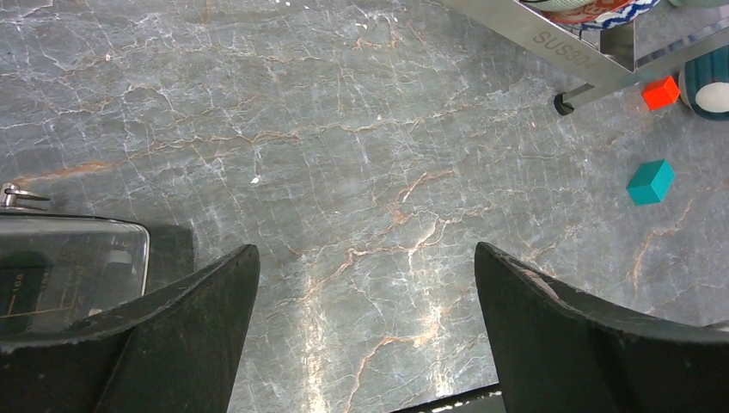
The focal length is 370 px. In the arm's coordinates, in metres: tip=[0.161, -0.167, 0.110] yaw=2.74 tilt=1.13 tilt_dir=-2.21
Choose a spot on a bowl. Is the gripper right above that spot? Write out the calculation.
Bowl: at (585, 17)
Where the gripper would land: (297, 264)
Gap right in the image ~ 0.204 m
Gap up in the image ~ 0.191 m
Image right, in the arm's axes = (cos(yaw), sin(yaw)) = (cos(2.74), sin(2.74)) = (-0.920, 0.391)
Image up, in the arm's axes = (-sin(yaw), cos(yaw)) = (-0.391, -0.920)
Move = gap right * image right + gap up * image up = 0.204 * (-0.920, 0.391) + 0.191 * (-0.391, -0.920) = (-0.262, -0.096) m
New position = tip + move = (0.161, -0.167) + (-0.262, -0.096) = (-0.101, -0.263) m
Length of the move = sqrt((-0.262)**2 + (-0.096)**2) = 0.279 m
Lined up (within 0.02 m)? 0.279 >= 0.02, so no
